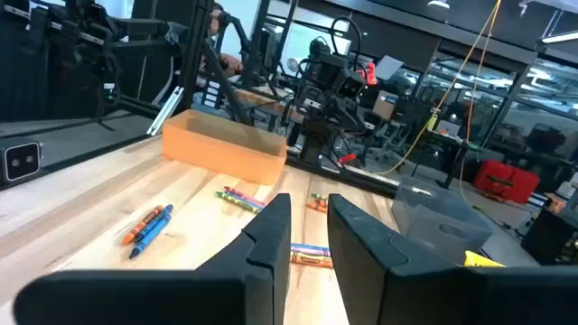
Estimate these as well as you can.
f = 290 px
closest to cam between point (81,155) and point (298,185)?

point (81,155)

closest to cam between point (230,148) and point (13,195)?

point (13,195)

closest to cam between point (45,140) and point (480,107)?

point (45,140)

Any idea how far point (298,185) is from point (45,140)? Measure in inches. Leave out the unit.

18.6

Estimate depth: point (145,128). Measure in inches. Leave out the unit.

27.6

Not the pixel distance, the real one: how far is point (145,128) from point (81,155)? Measure in inches. Leave out the unit.

9.1

